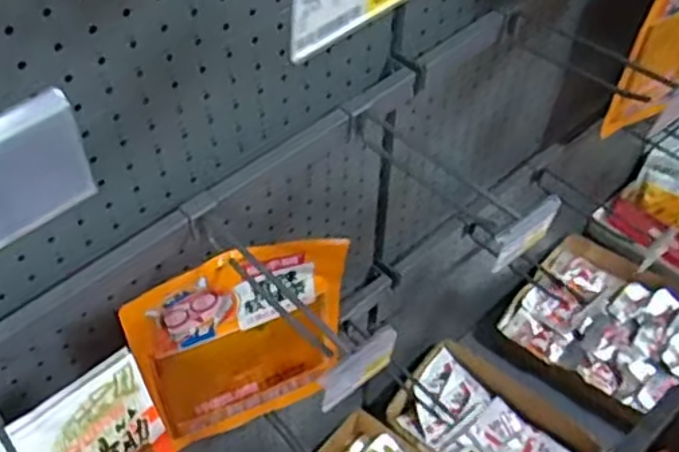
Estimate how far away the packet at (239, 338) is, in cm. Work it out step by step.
Opposite edges: (126, 343), (350, 242)
Physical size: about 22.5 cm
Size in pixels = sqrt((350 - 126)^2 + (343 - 242)^2) = 246 px
Focal length: about 760 px
Depth = focal length * physical size / size in pixels = 760 * 22.5 / 246 = 69.5 cm
